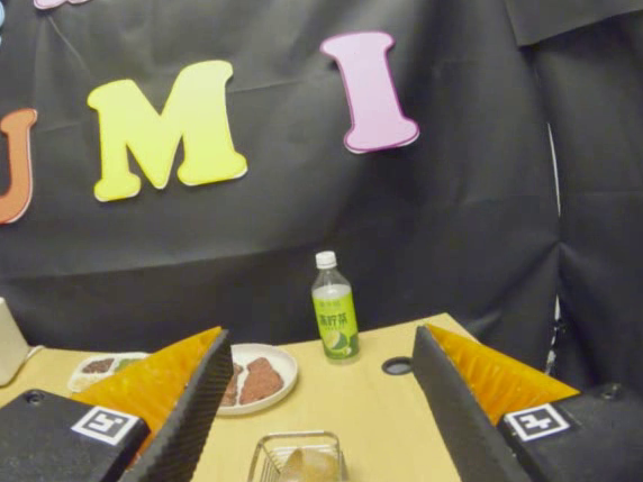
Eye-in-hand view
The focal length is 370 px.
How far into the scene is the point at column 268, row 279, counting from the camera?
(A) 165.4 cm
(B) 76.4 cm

B

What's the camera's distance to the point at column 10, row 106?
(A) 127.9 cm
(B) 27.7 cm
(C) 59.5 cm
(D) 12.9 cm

C

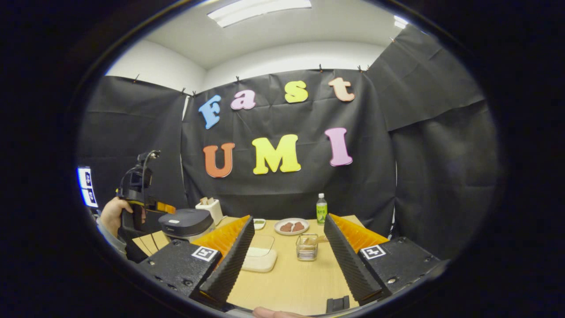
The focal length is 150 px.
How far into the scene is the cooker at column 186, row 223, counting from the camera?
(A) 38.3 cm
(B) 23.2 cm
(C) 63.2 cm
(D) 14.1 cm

A

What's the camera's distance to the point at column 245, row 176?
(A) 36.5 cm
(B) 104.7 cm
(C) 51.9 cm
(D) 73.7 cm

B

